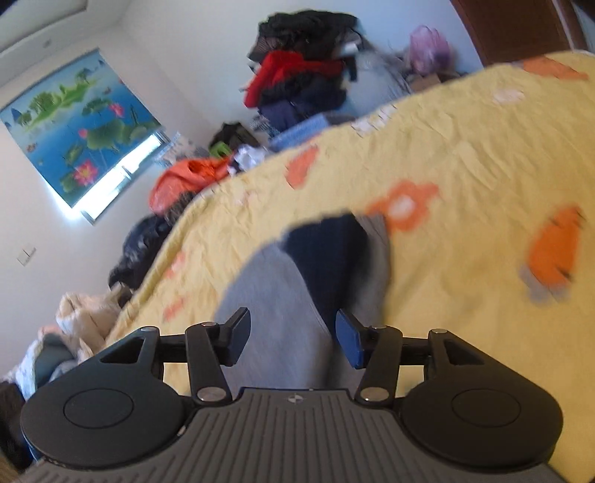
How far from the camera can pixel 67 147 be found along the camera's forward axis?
1.60 metres

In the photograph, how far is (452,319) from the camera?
0.589ft

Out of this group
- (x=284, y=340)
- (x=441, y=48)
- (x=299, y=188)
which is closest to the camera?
(x=284, y=340)

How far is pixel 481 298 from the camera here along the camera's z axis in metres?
0.17

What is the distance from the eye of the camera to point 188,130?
2528 millimetres

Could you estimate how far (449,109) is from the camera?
0.37 meters

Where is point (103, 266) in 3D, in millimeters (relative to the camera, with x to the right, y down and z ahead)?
(-1504, 143, 1804)

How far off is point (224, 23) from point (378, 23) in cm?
130.8

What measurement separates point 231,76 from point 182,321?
253.1cm

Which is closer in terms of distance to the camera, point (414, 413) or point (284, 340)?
point (414, 413)

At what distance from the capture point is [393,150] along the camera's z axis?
1.311 ft

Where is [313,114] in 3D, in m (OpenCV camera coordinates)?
(0.113, -0.792, 1.497)

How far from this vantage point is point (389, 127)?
0.45 metres

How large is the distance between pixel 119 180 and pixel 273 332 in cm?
238.0

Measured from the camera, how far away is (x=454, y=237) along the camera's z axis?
22.8 centimetres

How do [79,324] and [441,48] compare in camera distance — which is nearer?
[79,324]

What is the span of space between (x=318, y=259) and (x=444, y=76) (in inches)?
72.80

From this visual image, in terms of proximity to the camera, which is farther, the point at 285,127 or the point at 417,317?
the point at 285,127

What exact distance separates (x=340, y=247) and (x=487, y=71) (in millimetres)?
518

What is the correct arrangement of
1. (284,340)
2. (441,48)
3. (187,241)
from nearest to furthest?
(284,340), (187,241), (441,48)

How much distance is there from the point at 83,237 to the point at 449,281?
2323 mm

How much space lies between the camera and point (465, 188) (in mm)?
253

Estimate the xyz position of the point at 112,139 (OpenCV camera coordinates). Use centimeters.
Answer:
(-161.5, -96.6, 192.3)
